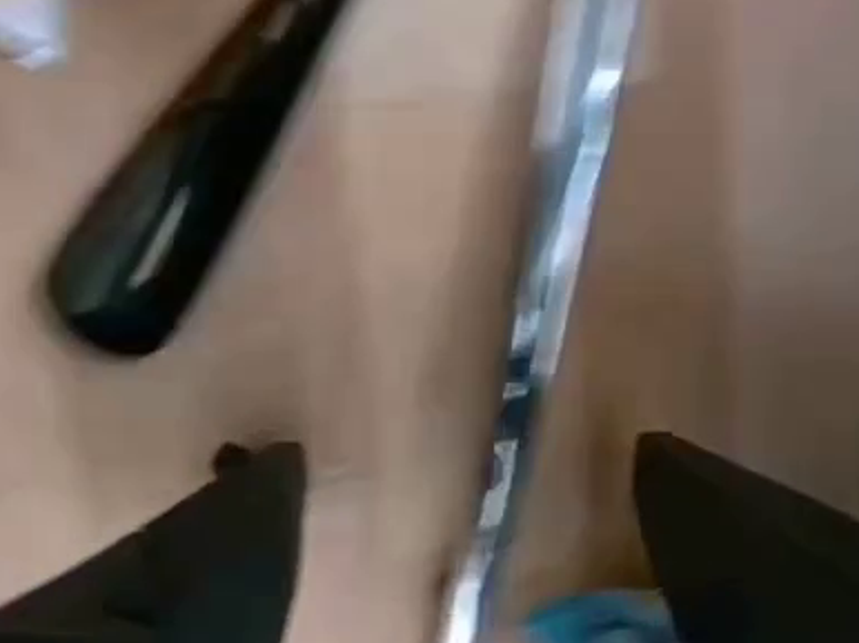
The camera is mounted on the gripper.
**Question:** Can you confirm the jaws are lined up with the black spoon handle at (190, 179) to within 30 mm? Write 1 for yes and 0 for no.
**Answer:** 0

